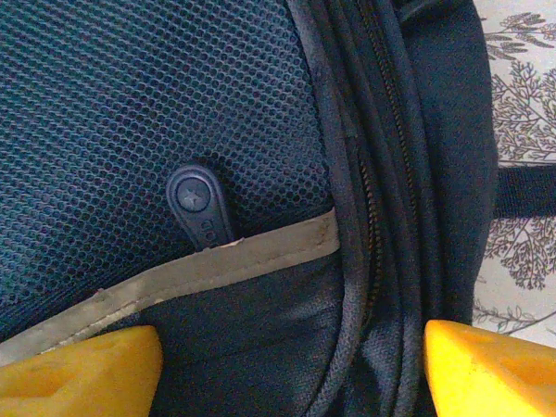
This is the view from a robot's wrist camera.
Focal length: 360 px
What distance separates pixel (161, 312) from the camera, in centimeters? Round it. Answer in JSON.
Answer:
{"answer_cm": 9}
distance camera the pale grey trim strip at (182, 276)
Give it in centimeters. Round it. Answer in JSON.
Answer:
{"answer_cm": 9}
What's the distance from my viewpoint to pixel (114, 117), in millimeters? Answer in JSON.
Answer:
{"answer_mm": 89}
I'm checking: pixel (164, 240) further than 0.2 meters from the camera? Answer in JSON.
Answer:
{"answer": false}
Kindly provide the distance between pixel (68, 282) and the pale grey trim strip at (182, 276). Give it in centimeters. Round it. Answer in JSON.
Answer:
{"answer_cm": 3}
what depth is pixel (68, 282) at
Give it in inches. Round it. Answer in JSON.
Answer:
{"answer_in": 3}
